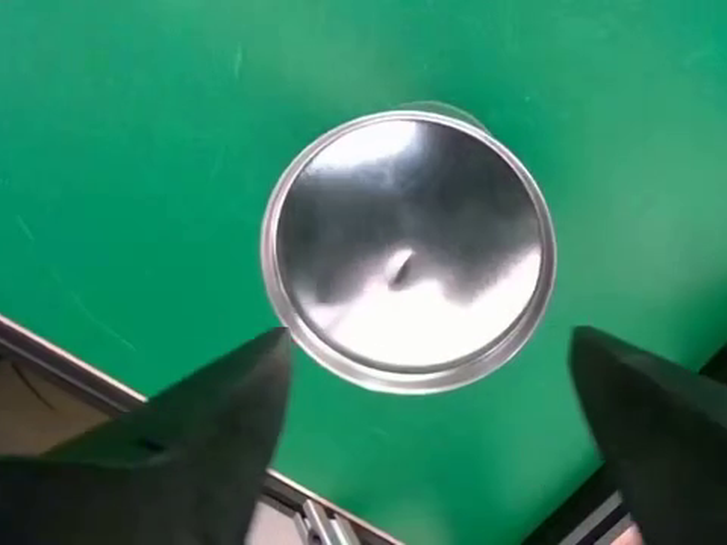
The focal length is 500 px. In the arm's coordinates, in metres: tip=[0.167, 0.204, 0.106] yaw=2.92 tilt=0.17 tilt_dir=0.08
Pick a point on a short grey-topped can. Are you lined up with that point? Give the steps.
Short grey-topped can: at (408, 235)
Going straight down, the gripper lands at: (450, 319)
Error right in the image ≈ -0.011 m
Error up in the image ≈ 0.021 m
Image right, in the arm's axes = (cos(yaw), sin(yaw)) = (cos(2.92), sin(2.92)) = (-0.976, 0.220)
Image up, in the arm's axes = (-sin(yaw), cos(yaw)) = (-0.220, -0.976)
Move = error right × image right + error up × image up = -0.011 × (-0.976, 0.220) + 0.021 × (-0.220, -0.976) = (0.006, -0.023) m
Target = tip + move = (0.167, 0.204) + (0.006, -0.023) = (0.173, 0.181) m
Length of the move = √(0.006² + (-0.023)²) = 0.024 m
Lined up (within 0.02 m)? 0.024 ≥ 0.02, so no
